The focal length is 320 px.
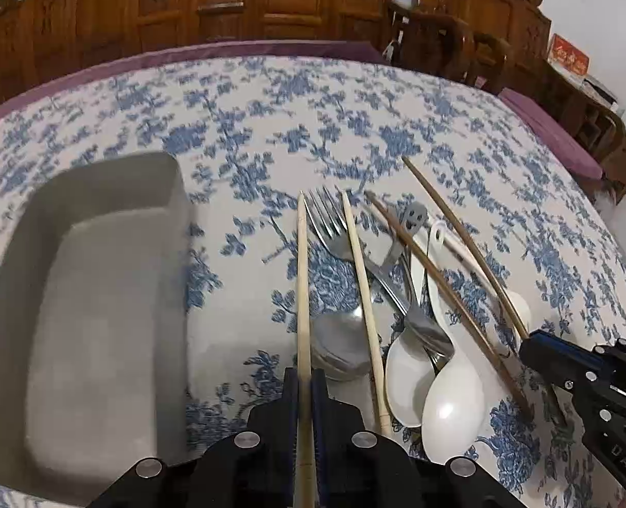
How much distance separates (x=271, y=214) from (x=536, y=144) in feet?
1.671

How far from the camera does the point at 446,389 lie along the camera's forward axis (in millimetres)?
141

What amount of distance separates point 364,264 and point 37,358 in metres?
0.231

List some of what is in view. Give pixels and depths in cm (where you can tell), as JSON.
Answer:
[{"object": "pale chopstick", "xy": [303, 279], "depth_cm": 19.4}, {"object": "grey tray", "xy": [22, 310]}]

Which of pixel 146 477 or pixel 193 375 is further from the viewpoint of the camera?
pixel 193 375

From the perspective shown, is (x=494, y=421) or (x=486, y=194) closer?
(x=494, y=421)

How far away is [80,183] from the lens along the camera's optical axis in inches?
7.35

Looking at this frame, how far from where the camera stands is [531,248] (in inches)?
10.31

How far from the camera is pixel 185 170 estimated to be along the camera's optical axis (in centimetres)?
26.1

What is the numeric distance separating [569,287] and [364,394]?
0.248 m

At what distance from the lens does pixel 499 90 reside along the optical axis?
623mm

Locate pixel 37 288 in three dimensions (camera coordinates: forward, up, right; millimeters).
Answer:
(161, -15, -196)

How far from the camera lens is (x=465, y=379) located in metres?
0.145

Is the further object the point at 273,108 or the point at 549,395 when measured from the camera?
the point at 273,108

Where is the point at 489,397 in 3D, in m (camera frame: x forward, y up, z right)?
(0.167, -0.089, 0.116)

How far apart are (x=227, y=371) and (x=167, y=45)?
3.878ft

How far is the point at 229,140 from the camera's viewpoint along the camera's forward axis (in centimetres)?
29.5

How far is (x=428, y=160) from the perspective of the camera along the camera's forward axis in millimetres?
317
